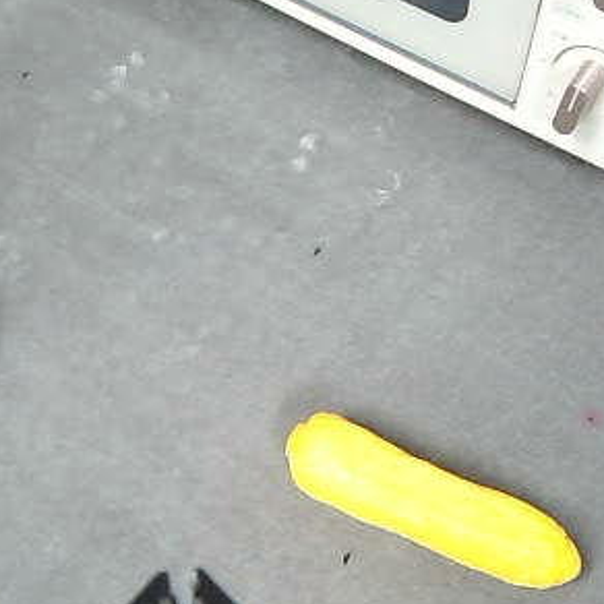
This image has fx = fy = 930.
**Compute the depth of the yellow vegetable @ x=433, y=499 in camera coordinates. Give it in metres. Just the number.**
0.398

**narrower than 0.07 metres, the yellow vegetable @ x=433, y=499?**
yep

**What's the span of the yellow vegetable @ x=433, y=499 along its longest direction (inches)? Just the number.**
5.3

